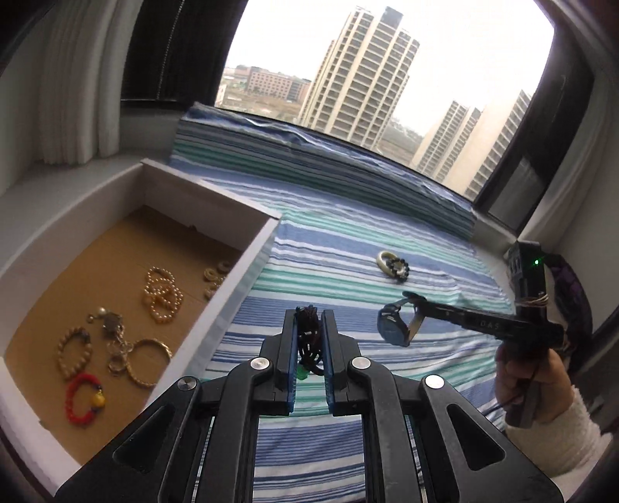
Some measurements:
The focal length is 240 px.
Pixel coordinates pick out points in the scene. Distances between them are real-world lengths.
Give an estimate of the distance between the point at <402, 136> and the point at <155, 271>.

~94.5 centimeters

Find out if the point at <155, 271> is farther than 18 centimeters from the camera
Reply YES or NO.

YES

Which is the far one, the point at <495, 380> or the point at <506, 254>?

The point at <506, 254>

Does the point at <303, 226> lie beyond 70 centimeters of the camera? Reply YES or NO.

NO

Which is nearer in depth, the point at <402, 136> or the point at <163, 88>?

The point at <163, 88>

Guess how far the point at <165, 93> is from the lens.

~57.2 centimeters

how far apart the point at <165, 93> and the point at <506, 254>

~182.3 centimeters

